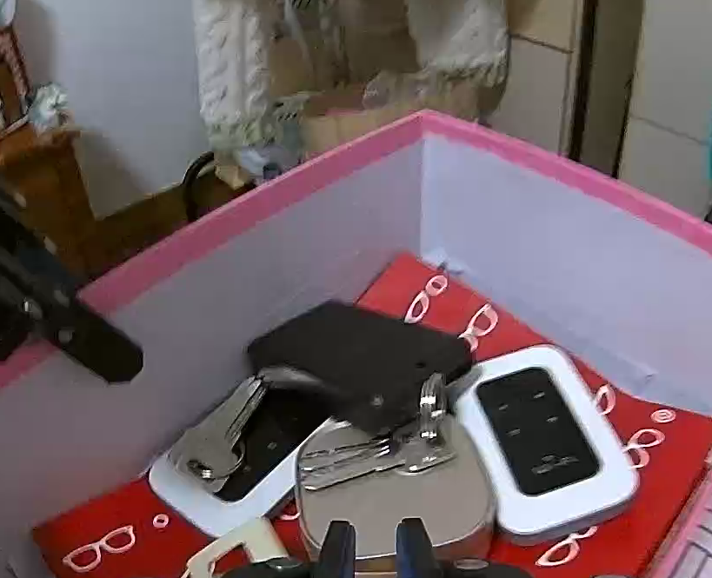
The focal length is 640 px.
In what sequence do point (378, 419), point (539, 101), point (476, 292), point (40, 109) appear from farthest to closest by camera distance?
point (539, 101) → point (40, 109) → point (476, 292) → point (378, 419)

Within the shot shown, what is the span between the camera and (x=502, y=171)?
0.314 m

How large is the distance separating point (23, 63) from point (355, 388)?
53.77 inches

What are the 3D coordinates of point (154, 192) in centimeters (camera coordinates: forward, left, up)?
(167.1, 53.7, 26.9)

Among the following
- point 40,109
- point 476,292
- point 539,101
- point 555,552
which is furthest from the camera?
point 539,101

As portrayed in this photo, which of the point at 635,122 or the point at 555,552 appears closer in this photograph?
the point at 555,552

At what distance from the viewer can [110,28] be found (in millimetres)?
1361

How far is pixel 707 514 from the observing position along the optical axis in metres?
0.260

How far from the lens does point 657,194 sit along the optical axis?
101.1 centimetres

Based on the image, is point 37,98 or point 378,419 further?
point 37,98

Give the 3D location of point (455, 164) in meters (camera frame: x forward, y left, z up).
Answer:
(0.334, -0.051, 0.066)

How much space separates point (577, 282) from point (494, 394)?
2.92 inches

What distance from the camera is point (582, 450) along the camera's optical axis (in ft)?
0.822

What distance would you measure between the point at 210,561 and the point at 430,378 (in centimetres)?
11.4

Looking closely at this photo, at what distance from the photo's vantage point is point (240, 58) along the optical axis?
0.976 m

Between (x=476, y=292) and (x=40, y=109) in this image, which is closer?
(x=476, y=292)

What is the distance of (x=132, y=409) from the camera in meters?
0.266

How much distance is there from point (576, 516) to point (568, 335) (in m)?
0.124

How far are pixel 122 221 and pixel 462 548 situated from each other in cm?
158.7

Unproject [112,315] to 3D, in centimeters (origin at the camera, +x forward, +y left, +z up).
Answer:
(24.1, 9.5, -0.8)

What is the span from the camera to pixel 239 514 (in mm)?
252

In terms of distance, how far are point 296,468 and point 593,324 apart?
0.544 feet

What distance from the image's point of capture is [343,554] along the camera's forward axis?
0.337ft
